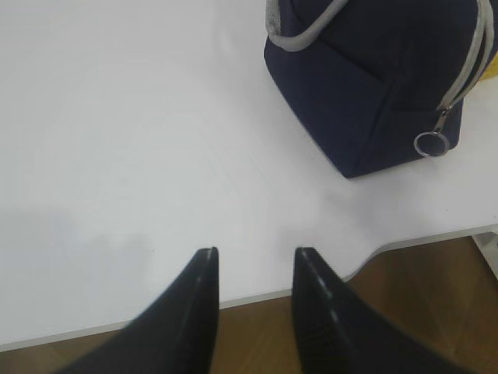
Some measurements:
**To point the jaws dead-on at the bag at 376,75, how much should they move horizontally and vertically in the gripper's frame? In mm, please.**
Right by 103 mm; up by 37 mm

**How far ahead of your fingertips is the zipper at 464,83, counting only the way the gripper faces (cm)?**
23 cm

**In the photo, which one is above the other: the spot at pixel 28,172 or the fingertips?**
The spot at pixel 28,172

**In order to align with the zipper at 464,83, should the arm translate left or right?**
Right

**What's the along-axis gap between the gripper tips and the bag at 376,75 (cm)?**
24 cm

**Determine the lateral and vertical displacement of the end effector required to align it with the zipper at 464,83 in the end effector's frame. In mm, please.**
Right by 175 mm; up by 31 mm

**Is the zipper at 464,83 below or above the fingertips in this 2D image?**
Above

